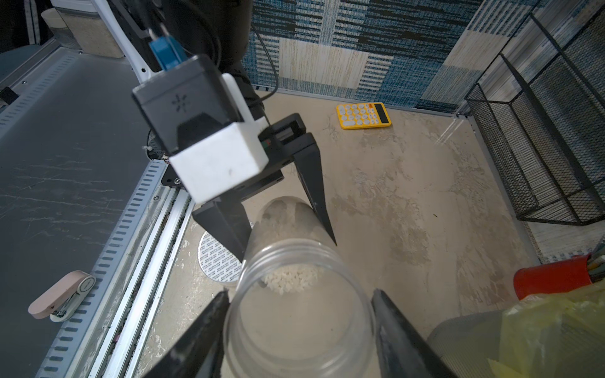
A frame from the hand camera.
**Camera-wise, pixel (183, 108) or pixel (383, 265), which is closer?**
pixel (183, 108)

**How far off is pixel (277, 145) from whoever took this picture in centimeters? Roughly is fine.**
16 centimetres

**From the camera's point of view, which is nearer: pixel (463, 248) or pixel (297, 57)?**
pixel (463, 248)

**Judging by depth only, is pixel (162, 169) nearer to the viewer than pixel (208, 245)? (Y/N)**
N

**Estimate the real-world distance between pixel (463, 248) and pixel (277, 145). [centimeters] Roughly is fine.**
48 centimetres

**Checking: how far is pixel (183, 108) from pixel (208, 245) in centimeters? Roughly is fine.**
24 centimetres

